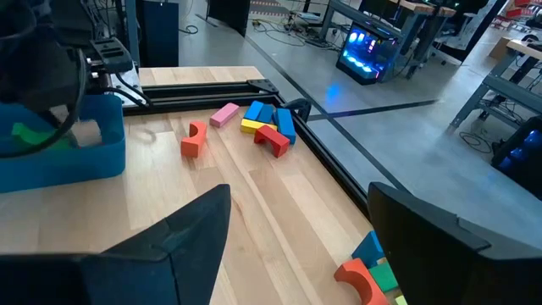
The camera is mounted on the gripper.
For the red block at pixel (x=268, y=135) to get to the green block at pixel (x=381, y=271), it must be dragged across the image to the right.
Relative to the green block at pixel (x=381, y=271), the red block at pixel (x=268, y=135) in camera depth is farther.
Toward the green block at pixel (x=381, y=271), the red block at pixel (x=268, y=135) must move in the image in this vertical direction: down.
